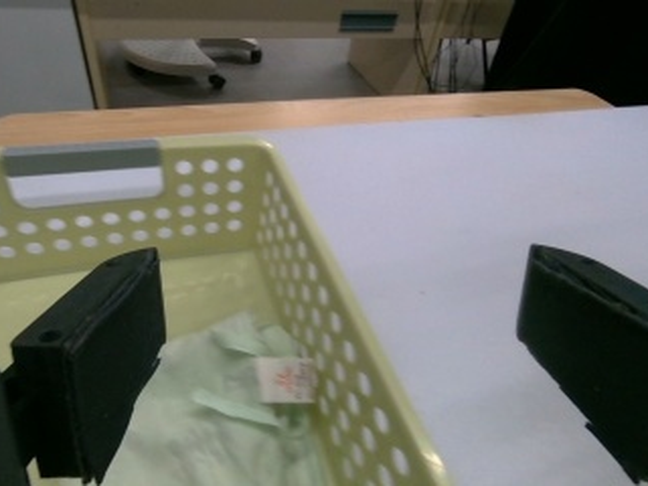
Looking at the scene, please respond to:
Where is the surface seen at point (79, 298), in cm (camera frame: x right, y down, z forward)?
(-4.0, 0.9, 7.0)

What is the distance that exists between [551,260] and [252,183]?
8.20 inches

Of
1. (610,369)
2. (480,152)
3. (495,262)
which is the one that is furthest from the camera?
(480,152)

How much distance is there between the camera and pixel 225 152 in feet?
0.836

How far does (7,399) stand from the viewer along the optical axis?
55mm

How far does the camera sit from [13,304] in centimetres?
24.1

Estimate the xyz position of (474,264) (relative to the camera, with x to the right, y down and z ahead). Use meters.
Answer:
(0.112, 0.016, 0.337)

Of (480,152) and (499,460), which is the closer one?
(499,460)

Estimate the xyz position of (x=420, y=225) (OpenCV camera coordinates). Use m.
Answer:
(0.077, -0.014, 0.360)

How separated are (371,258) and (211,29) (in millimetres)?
1243

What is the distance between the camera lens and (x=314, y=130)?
0.443 metres

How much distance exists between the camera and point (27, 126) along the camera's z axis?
40.3 centimetres

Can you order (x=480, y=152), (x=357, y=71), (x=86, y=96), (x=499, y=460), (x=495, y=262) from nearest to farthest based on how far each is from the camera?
(x=499, y=460) → (x=495, y=262) → (x=480, y=152) → (x=86, y=96) → (x=357, y=71)

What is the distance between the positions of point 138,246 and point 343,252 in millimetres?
141

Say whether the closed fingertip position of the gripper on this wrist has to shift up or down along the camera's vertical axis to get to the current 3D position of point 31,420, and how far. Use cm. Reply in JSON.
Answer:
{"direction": "down", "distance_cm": 1.7}

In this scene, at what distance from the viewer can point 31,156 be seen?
0.216 m

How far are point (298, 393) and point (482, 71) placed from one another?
86.19 inches

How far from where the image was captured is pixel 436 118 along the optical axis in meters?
0.548

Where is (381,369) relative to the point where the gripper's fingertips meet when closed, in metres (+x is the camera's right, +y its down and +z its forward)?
(0.019, 0.039, 0.048)

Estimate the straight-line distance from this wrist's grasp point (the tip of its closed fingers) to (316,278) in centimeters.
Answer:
9.4

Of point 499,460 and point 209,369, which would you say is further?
point 499,460

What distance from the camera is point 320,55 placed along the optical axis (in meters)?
2.118

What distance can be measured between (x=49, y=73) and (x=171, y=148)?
122.6 cm

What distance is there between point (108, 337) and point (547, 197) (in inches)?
17.00

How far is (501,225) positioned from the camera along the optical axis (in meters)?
0.377

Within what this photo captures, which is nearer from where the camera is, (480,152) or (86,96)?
(480,152)

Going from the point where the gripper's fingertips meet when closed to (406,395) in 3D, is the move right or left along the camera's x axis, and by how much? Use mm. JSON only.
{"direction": "right", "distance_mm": 27}
